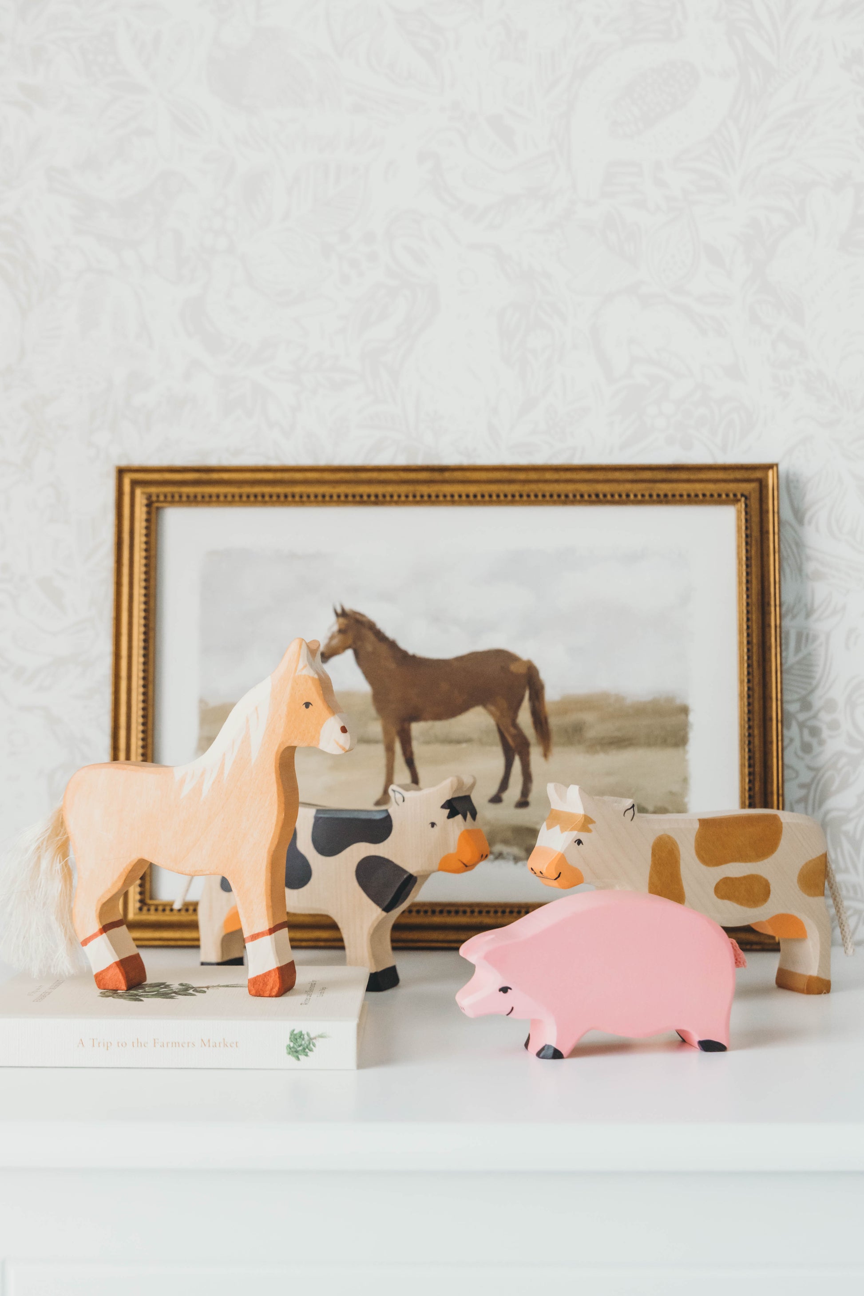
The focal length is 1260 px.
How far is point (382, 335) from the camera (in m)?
0.70
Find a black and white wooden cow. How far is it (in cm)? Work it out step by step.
Pixel: (359, 871)
Opposite edges: (201, 949), (476, 814)
Span in pixels = sqrt((476 - 201)^2 + (949 - 814)^2) = 306 px
Actual span ≈ 14.7 cm
Distance from the camera = focal length * actual span / span in pixels = 1260 * 14.7 / 306 = 60.5 cm
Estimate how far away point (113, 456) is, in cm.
70.5
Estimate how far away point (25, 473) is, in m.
0.70
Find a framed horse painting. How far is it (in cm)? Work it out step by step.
Pixel: (460, 646)
Opposite edges: (118, 635), (776, 651)
Span in pixels = sqrt((776 - 118)^2 + (651 - 635)^2) = 658 px
Actual span ≈ 35.8 cm
Distance from the camera = focal length * actual span / span in pixels = 1260 * 35.8 / 658 = 68.6 cm
